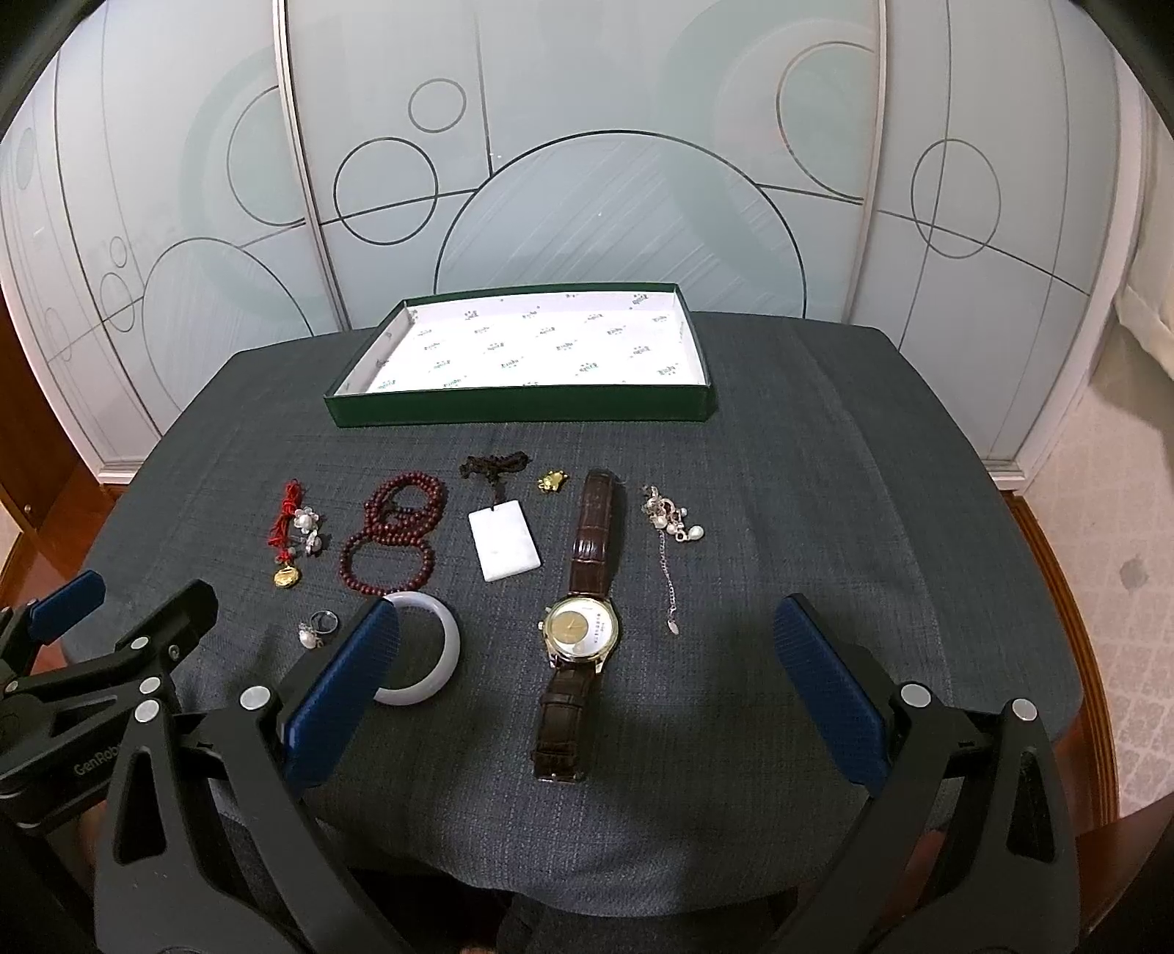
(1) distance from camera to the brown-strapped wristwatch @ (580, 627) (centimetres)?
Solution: 22.9 centimetres
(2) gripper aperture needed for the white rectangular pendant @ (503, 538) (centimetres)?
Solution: 3.5 centimetres
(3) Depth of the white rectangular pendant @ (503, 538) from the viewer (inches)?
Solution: 10.9 inches
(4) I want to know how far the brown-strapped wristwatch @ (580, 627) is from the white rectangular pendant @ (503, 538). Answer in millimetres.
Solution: 80 millimetres
